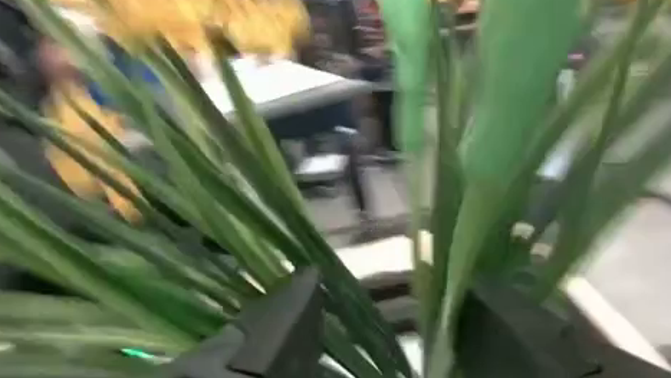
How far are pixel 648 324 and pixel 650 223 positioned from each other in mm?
752

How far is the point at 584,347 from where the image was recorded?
0.065 m

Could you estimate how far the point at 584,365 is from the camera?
60 millimetres

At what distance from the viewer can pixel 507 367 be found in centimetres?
7.3

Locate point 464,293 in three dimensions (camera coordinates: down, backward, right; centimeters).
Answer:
(2.1, -9.2, 2.6)

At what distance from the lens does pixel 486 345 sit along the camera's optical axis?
0.267 ft

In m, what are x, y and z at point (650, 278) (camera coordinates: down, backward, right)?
(0.337, -1.713, 1.191)

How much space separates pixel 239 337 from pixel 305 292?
0.019 meters

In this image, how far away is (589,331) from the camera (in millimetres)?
286

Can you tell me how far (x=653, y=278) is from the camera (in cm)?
171.1

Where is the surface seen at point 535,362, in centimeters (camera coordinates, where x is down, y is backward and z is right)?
(2.5, -6.5, 2.8)

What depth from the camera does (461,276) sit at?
0.098 meters

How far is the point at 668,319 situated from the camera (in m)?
1.486

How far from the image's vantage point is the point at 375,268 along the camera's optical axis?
424mm
